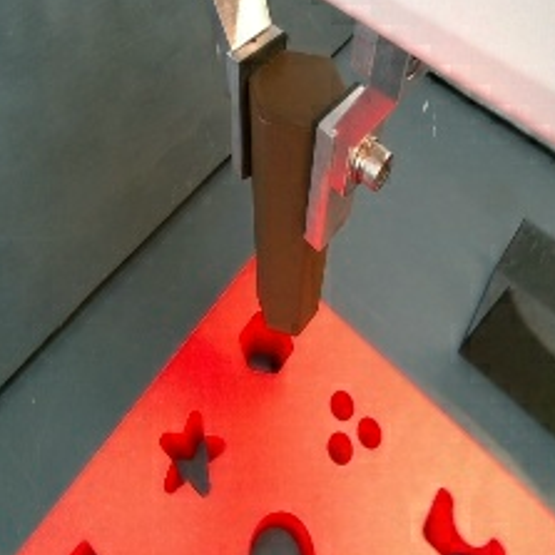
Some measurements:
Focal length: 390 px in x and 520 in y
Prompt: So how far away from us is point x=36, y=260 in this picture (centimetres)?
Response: 28 cm

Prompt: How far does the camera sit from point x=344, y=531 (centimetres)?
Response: 22 cm

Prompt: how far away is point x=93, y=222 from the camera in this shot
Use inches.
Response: 12 in

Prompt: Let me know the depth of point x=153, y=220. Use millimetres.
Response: 340 mm

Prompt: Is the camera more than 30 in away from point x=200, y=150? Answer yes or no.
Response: No

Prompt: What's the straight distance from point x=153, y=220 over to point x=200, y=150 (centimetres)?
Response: 7 cm

